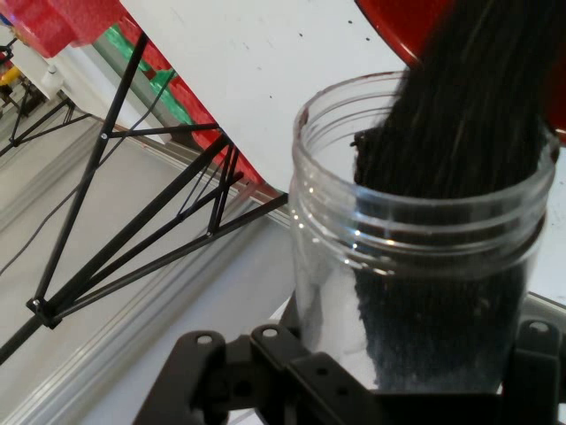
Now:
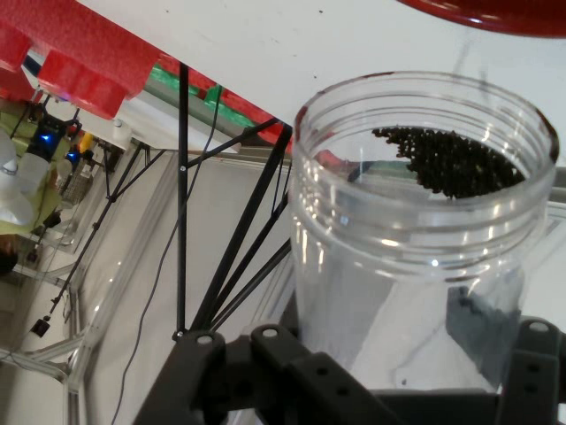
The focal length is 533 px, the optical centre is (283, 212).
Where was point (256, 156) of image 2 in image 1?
[181, 155]
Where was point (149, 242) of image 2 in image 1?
[38, 200]
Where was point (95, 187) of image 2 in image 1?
[2, 124]
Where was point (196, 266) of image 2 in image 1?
[78, 242]
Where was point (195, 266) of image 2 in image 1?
[77, 241]
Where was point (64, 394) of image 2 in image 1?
out of view
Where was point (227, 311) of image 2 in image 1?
[96, 294]
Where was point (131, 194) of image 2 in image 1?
[36, 146]
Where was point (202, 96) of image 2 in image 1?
[150, 75]
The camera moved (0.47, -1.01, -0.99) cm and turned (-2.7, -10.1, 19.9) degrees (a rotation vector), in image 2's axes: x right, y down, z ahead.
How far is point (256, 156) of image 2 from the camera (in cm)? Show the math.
In image 1: (181, 155)
Lens distortion: small
With the camera's turn undone = (181, 155) rotated by (2.7, 10.1, -19.9) degrees = (257, 153)
Parallax in y = 153 - 156 = -3 px, too small to triangulate
Depth ≈ 162.5 cm
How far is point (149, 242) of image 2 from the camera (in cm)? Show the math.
In image 1: (38, 200)
Lens distortion: small
With the camera's turn undone = (38, 200) rotated by (2.7, 10.1, -19.9) degrees = (148, 240)
Parallax in y = 240 - 242 = -2 px, too small to triangulate
Depth ≈ 254.9 cm
